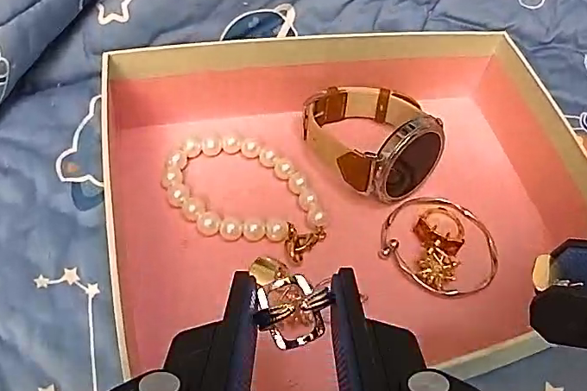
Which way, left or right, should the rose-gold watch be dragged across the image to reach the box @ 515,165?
right
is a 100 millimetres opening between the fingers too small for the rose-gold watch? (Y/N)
N
